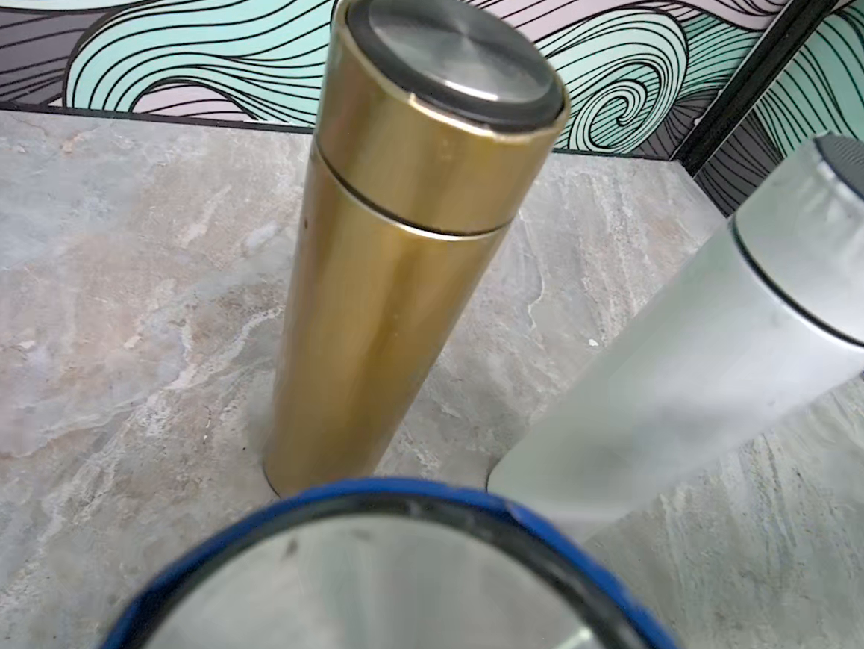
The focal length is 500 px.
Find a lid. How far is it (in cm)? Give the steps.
Location: (440, 48)
Edge pixels: (352, 5), (561, 109)
Span in the image = sqrt((561 - 352)^2 + (109 - 5)^2) = 233 px
Physical span ≈ 5.7 cm
Depth = focal length * physical span / span in the image = 500 * 5.7 / 233 = 12.2 cm
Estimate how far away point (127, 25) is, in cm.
40.3
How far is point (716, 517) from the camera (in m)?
0.365
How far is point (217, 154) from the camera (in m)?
0.422
